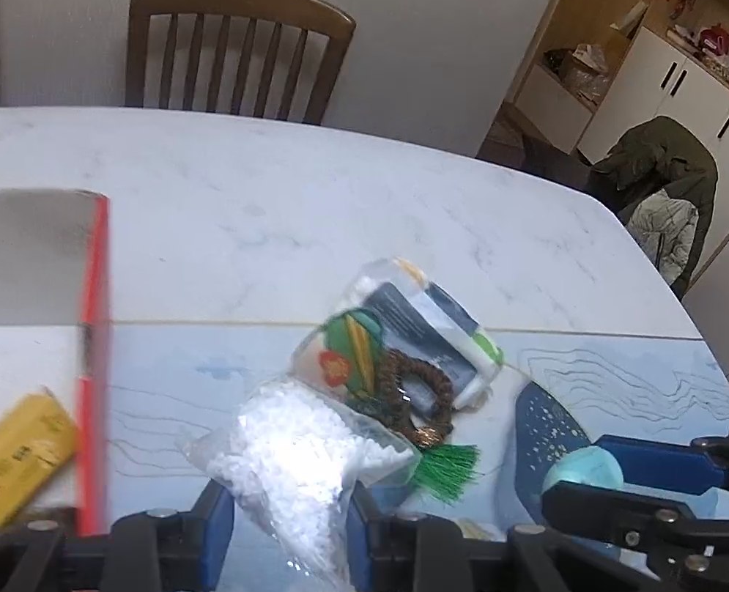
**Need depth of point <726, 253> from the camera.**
about 1831 millimetres

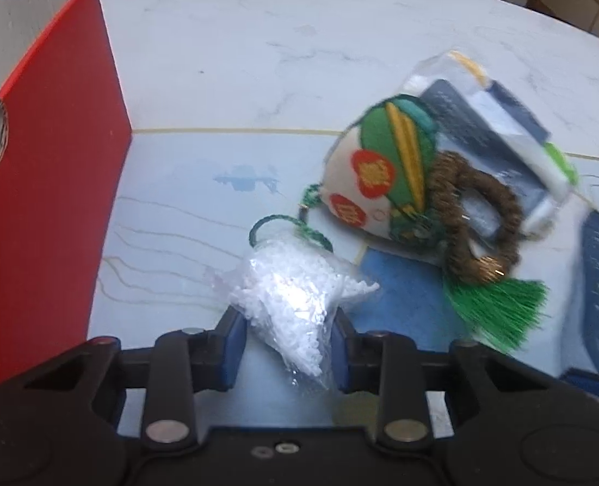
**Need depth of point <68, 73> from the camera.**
about 136 millimetres

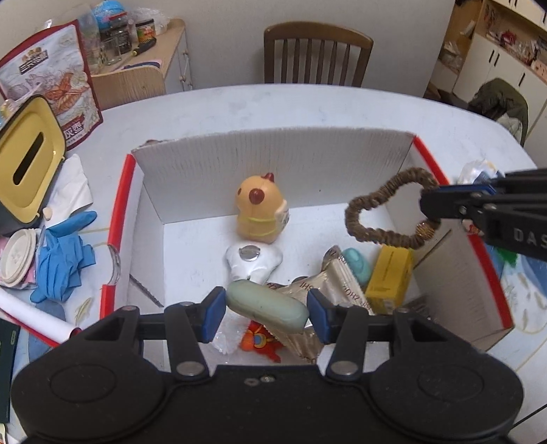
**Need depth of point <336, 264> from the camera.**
about 229 millimetres

